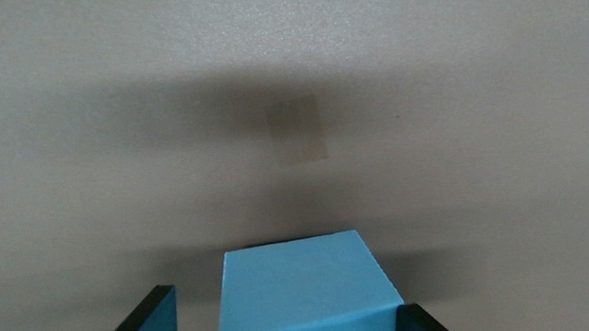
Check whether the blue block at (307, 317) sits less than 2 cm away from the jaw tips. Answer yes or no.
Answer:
no
